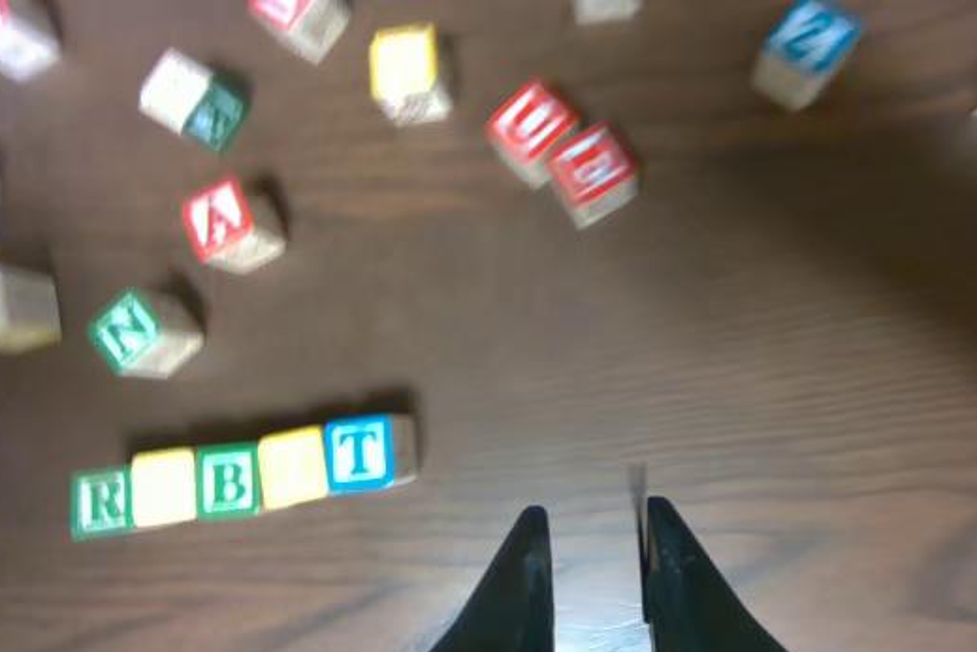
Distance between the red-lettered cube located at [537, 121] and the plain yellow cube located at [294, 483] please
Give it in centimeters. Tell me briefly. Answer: ~19.5 cm
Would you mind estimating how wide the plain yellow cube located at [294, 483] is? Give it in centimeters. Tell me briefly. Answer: About 3.0 cm across.
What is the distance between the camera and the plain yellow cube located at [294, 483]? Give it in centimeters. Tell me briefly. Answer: The plain yellow cube located at [294, 483] sits about 26.8 cm away.
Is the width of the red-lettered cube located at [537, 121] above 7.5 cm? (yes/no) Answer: No
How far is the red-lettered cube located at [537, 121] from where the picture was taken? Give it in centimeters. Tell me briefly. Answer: 28.0 cm from the camera.
